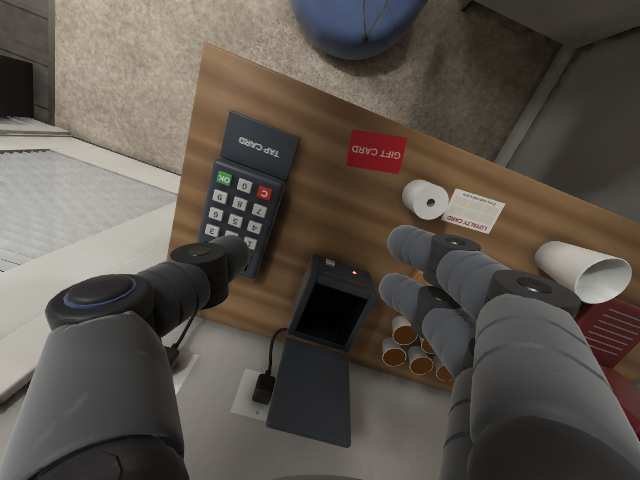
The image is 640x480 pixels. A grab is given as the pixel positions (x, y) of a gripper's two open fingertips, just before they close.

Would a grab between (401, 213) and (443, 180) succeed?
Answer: Yes

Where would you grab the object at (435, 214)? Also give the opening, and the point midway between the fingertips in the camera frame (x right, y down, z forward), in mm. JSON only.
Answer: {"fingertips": [[408, 218], [436, 177]], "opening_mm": 71, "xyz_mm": [157, -64, 400]}

